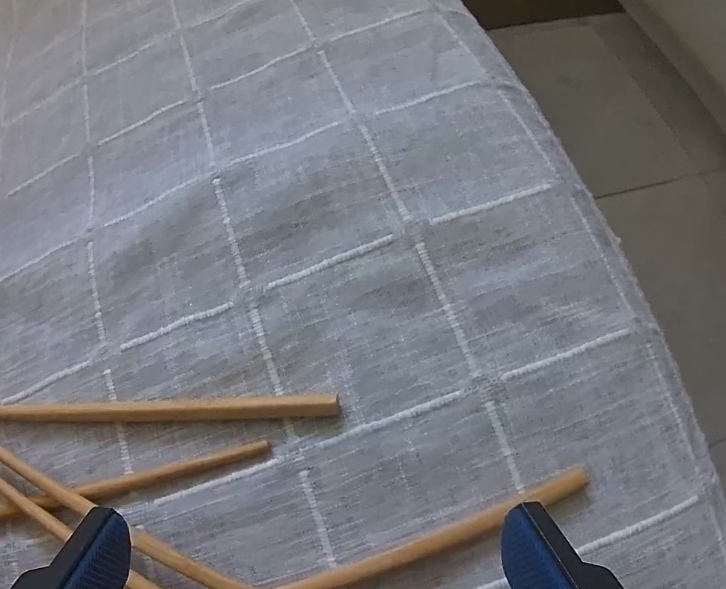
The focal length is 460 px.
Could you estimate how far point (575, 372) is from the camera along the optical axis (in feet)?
0.623

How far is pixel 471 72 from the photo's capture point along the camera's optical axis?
25.4 centimetres

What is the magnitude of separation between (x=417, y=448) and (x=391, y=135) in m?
0.141

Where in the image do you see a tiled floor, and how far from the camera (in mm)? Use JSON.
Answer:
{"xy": [692, 98], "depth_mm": 613}

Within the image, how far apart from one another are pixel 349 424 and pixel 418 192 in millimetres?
102

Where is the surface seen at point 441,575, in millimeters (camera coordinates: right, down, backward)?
(30, 98, -167)

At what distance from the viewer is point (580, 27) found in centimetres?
68.7

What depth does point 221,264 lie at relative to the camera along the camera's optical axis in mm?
224

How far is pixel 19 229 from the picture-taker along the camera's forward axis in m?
0.255

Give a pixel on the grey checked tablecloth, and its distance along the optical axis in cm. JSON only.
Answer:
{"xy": [318, 189], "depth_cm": 23.2}

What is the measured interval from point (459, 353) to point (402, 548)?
0.075 metres

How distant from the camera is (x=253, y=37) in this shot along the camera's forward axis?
28.8 centimetres

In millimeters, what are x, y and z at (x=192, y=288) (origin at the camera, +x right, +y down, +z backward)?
(-73, -3, -221)

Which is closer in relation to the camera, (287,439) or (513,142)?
(287,439)

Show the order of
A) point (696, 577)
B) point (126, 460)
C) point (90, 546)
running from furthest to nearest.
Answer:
point (126, 460), point (696, 577), point (90, 546)

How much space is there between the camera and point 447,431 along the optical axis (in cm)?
18.7

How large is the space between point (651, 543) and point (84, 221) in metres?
0.296

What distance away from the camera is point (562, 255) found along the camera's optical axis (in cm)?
20.8
